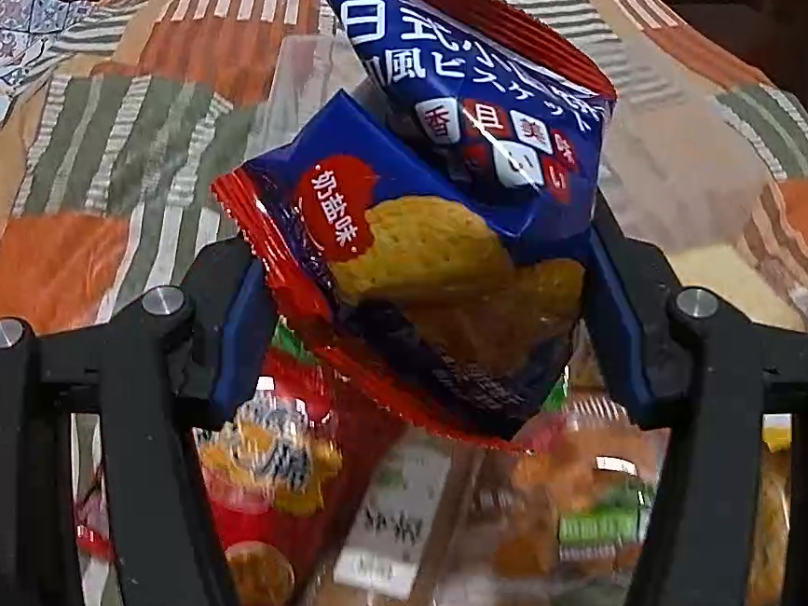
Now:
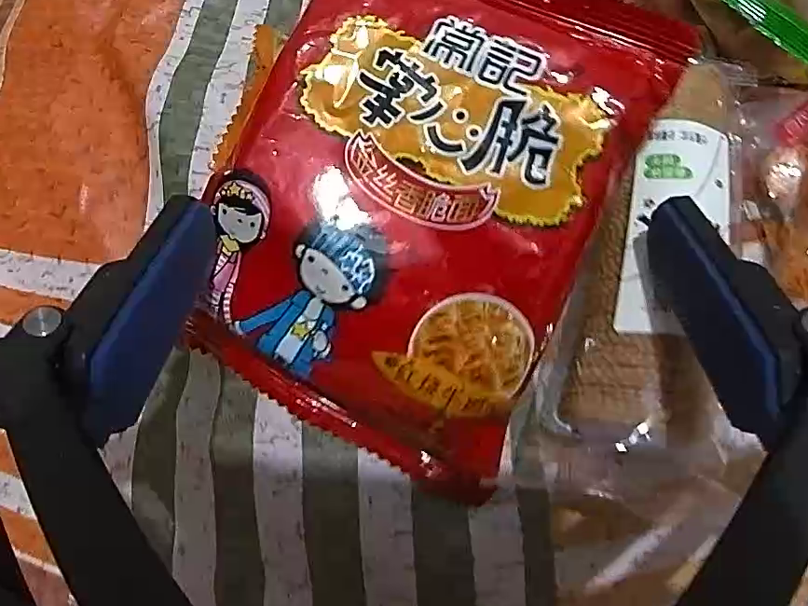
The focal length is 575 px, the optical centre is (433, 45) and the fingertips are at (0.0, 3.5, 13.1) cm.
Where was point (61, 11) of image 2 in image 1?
[11, 292]
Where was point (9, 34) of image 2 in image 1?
out of view
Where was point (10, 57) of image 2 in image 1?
out of view
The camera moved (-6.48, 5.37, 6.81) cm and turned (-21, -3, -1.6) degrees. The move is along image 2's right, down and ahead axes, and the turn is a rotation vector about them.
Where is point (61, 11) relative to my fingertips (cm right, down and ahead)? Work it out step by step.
In image 1: (11, 292)
Lens distortion: too large to triangulate
Estimated depth ≈ 21.8 cm
Right of the camera ≈ -16.7 cm
Down from the camera ≈ -1.5 cm
From the fingertips = (right, down, depth) − fingertips = (-16.7, -1.5, 21.8) − (0.0, 3.5, 13.1) = (-16.7, -5.0, 8.7) cm
If I closed now, would that point be between the fingertips? no
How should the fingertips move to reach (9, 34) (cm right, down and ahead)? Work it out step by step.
In image 1: out of view, so can't triangulate
Estimated depth ≈ 21.4 cm
Right of the camera ≈ -19.7 cm
Down from the camera ≈ -0.5 cm
From the fingertips = (right, down, depth) − fingertips = (-19.7, -0.5, 21.4) − (0.0, 3.5, 13.1) = (-19.7, -4.0, 8.3) cm
If I closed now, would that point be between the fingertips? no
